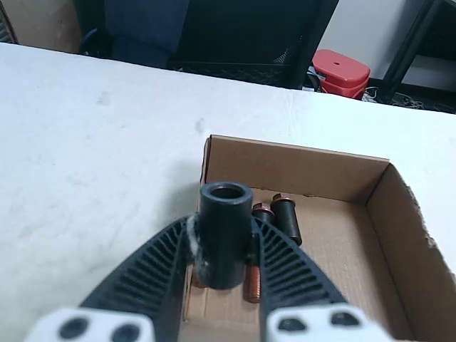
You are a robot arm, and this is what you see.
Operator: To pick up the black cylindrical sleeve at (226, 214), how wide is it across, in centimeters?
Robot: I'd put it at 1.9 centimeters.
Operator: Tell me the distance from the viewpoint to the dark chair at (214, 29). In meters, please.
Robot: 0.595 meters from the camera.
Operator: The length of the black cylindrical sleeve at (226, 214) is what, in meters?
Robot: That's around 0.041 meters.
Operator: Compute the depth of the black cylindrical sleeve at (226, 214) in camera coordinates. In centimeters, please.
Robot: 11.3 centimeters or so.
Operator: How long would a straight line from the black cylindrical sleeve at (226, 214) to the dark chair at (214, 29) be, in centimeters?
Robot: It's about 55.7 centimeters.
